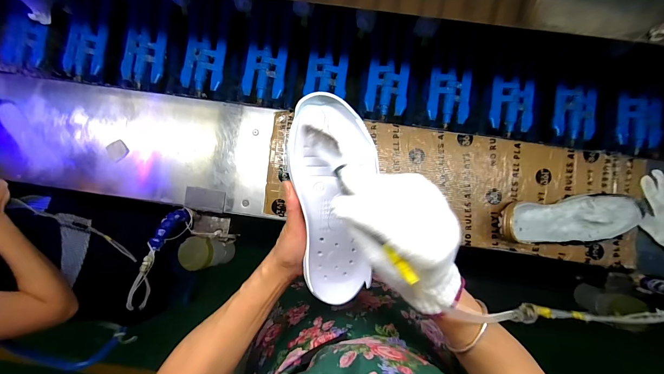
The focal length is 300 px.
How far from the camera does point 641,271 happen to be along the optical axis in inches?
24.97

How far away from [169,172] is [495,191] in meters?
0.704

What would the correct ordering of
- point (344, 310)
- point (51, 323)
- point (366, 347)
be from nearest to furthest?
point (366, 347) → point (344, 310) → point (51, 323)

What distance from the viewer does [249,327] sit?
365mm

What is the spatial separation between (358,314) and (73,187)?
2.295 ft

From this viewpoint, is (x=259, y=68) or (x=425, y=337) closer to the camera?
(x=425, y=337)

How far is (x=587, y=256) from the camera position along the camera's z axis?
63.5cm

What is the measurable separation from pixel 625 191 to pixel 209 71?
95.5 centimetres

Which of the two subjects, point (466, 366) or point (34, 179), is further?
point (34, 179)

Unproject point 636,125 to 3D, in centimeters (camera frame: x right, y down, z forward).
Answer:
(69.8, -14.1, 69.3)

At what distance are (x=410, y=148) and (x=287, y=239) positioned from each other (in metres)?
0.401

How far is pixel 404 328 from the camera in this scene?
414 mm

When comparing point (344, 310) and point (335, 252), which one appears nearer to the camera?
point (335, 252)

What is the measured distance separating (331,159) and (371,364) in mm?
181

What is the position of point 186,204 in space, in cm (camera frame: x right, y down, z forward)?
(-31.1, 3.6, 64.6)

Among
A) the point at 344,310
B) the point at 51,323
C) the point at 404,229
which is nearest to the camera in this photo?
the point at 404,229

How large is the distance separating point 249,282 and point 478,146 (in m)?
0.536

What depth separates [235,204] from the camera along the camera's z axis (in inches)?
25.97

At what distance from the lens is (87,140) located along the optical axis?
660 millimetres

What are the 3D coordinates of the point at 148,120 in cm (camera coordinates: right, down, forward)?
(-39.9, -14.6, 65.7)

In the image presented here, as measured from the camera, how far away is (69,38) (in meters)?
0.706

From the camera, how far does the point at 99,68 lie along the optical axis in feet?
2.314

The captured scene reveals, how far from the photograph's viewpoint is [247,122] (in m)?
0.656
